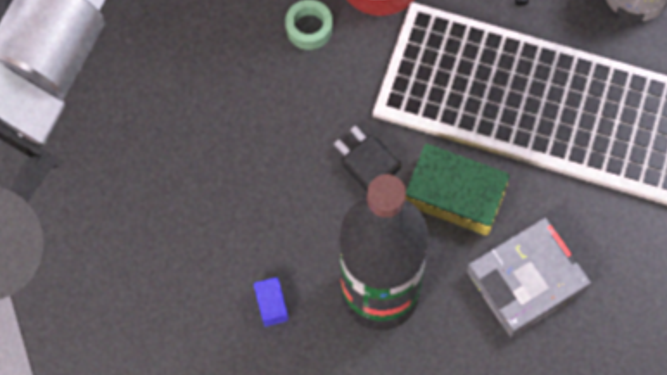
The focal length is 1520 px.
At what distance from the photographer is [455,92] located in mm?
1533

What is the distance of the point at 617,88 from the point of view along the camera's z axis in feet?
5.026

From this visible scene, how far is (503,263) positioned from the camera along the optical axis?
146.2cm

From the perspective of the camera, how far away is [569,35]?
1570 millimetres

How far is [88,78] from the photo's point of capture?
1562mm

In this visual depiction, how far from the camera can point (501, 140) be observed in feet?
4.979

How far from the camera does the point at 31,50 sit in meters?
1.150

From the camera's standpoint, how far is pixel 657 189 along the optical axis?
1.500 meters

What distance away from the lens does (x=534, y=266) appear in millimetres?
1460

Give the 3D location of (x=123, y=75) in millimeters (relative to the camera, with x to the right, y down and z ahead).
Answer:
(-217, -116, 1563)
